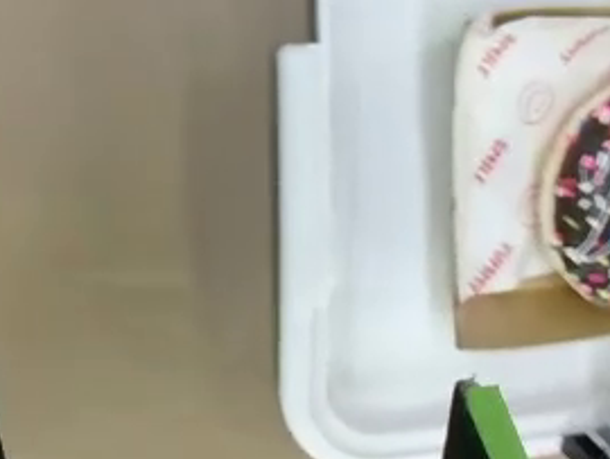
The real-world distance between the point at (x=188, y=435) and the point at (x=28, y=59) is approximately 18 cm.
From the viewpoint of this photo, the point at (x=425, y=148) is 33 cm away.
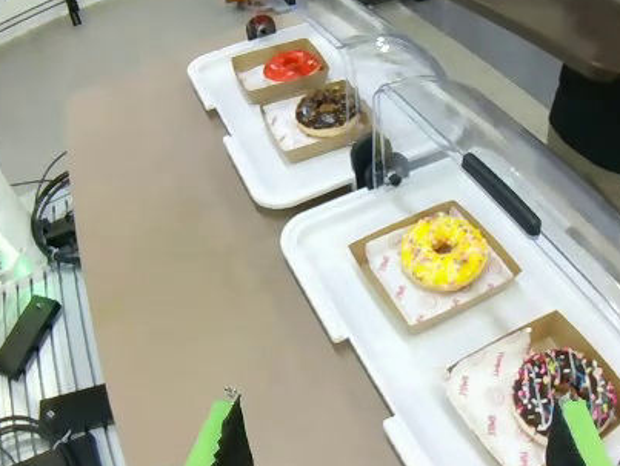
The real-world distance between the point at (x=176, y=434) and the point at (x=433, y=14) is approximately 293 cm.
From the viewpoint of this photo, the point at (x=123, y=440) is 52 cm away.
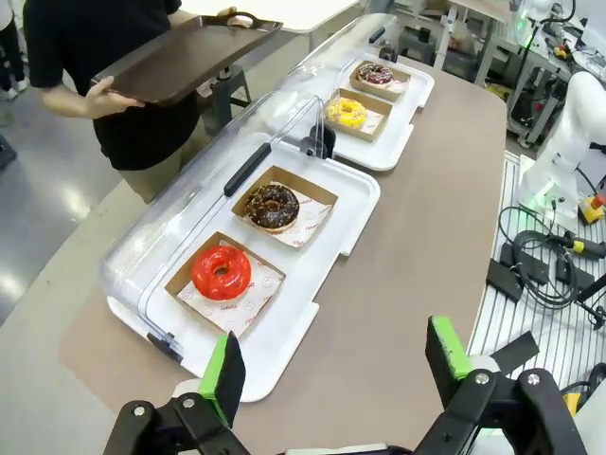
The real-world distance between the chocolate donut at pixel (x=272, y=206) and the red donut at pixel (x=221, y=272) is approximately 15 cm.
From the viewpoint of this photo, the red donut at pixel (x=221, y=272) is 52 cm away.
